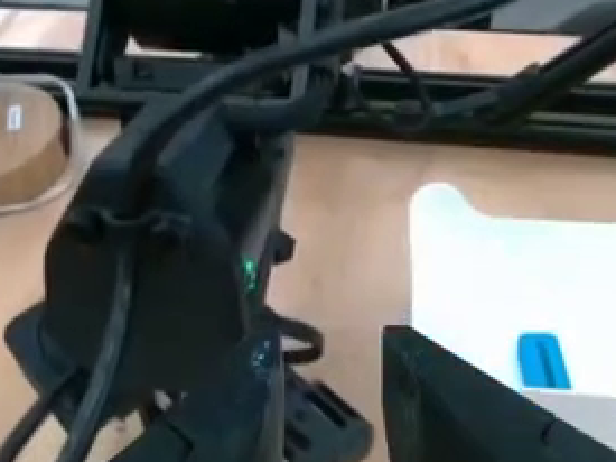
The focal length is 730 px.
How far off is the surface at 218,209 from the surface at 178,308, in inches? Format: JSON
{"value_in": 1.2}

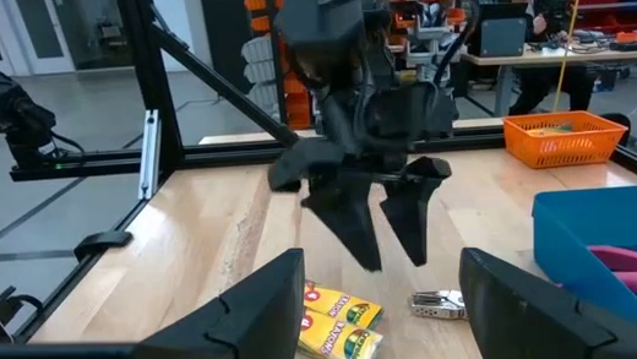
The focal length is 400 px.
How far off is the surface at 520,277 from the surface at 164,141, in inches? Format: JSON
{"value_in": 26.3}

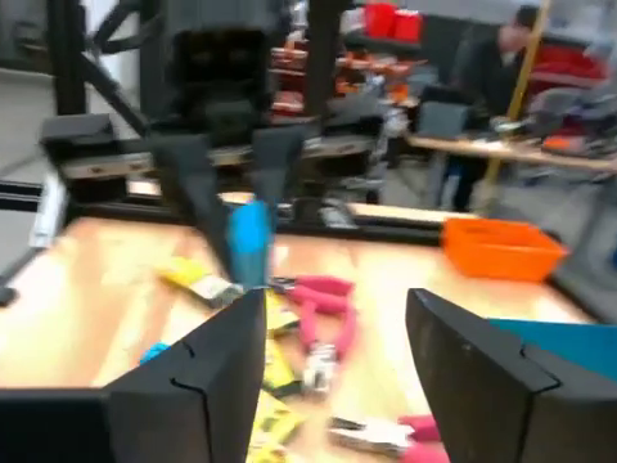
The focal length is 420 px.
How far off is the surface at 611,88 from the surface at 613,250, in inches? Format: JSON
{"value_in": 85.1}

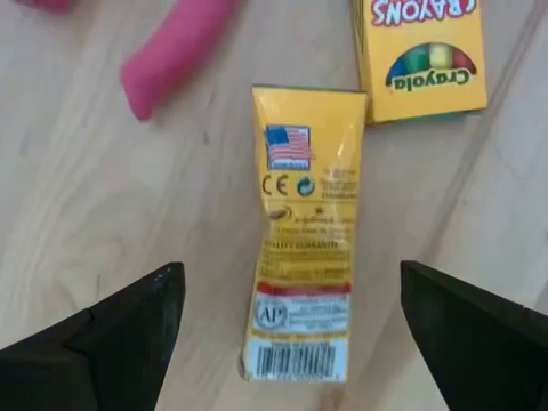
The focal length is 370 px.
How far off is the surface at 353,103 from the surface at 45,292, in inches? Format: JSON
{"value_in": 5.3}

